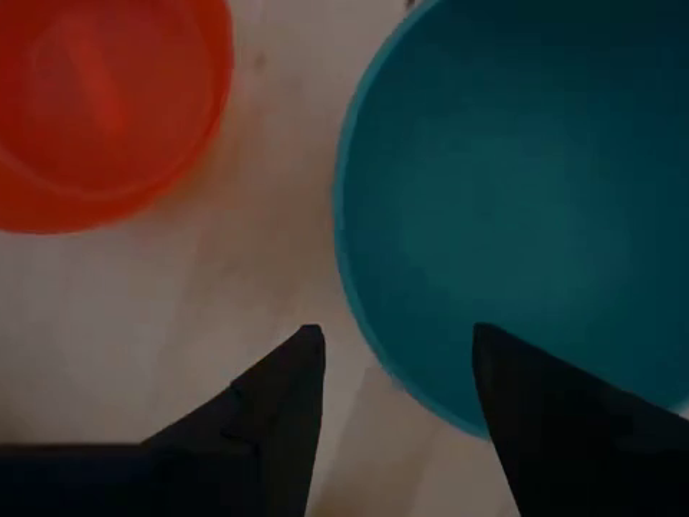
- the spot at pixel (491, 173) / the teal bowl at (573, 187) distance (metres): 0.035
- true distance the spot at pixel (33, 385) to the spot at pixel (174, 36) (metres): 0.154
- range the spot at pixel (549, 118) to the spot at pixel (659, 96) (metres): 0.039
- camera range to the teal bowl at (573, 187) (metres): 0.194
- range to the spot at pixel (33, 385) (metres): 0.196
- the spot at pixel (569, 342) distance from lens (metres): 0.180
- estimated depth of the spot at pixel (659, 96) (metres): 0.162
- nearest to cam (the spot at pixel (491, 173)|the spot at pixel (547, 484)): spot at pixel (547, 484)
